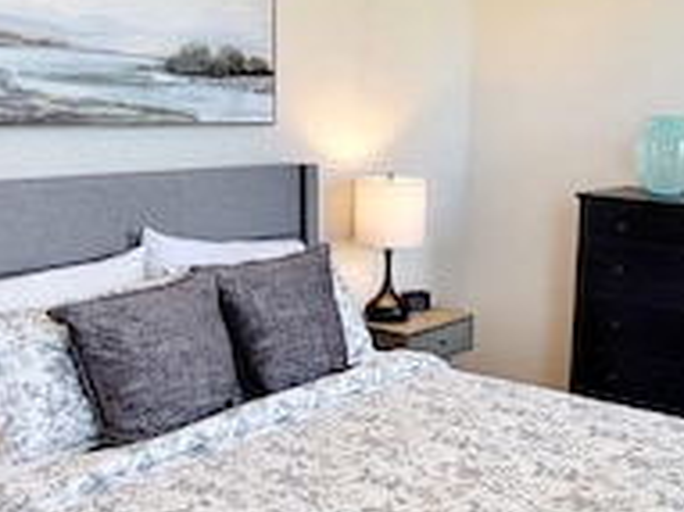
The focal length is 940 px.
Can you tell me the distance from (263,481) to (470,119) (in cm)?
271

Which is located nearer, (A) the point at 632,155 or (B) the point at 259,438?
(B) the point at 259,438

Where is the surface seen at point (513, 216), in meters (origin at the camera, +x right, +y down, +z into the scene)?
(0.82, -0.19, 4.37)

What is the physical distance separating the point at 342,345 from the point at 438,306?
5.46ft

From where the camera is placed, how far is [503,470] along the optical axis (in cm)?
220

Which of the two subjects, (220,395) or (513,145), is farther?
(513,145)

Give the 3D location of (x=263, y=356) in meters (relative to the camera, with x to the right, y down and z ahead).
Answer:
(-0.21, 0.28, 2.71)

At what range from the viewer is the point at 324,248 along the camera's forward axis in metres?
3.15

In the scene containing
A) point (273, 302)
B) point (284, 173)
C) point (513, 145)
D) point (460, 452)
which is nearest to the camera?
point (460, 452)

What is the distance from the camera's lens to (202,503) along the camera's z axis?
6.67 feet

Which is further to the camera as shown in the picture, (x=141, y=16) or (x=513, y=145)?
(x=513, y=145)

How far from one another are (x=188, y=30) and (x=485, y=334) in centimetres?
215

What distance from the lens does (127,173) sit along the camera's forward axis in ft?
10.2

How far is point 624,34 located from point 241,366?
7.39ft

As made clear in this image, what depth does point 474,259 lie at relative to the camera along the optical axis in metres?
4.55

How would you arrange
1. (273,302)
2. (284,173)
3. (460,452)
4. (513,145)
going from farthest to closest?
(513,145) > (284,173) > (273,302) > (460,452)

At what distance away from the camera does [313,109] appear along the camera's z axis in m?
3.72

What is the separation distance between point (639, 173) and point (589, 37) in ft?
2.26

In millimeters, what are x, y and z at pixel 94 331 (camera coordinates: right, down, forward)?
(-607, 186, 2428)

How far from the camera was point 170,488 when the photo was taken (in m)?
2.11

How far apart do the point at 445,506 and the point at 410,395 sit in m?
0.76

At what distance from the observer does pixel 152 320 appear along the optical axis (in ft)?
8.22

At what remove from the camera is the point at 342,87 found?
3813 mm
